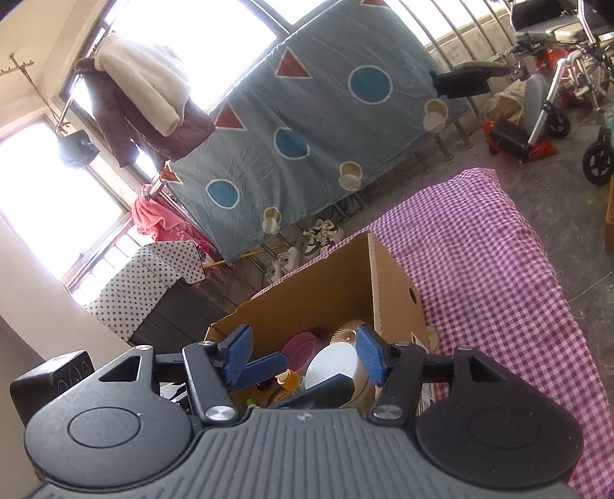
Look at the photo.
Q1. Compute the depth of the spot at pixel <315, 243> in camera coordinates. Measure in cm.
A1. Around 159.6 centimeters.

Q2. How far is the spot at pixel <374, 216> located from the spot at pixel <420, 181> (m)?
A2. I'd say 0.316 meters.

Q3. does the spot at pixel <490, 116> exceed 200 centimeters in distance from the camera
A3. no

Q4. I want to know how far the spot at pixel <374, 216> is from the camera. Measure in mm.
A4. Somewhere near 1496 millimeters.

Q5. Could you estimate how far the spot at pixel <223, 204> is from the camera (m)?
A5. Around 1.679 meters.

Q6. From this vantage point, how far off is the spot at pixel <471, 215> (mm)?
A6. Around 330 millimeters.

